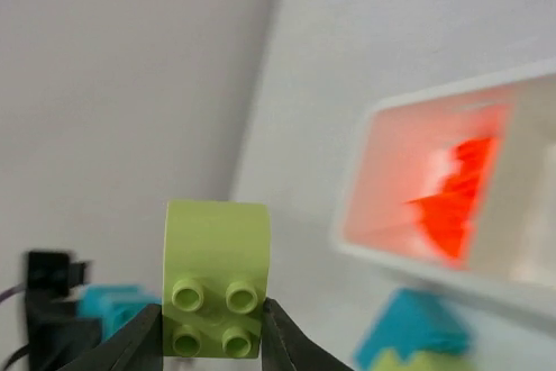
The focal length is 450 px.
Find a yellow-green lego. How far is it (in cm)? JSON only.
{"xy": [216, 238], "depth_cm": 13.1}
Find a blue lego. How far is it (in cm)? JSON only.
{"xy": [415, 323], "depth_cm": 25.5}
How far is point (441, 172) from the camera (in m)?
0.29
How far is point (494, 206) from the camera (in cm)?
21.8
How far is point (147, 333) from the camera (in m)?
0.11
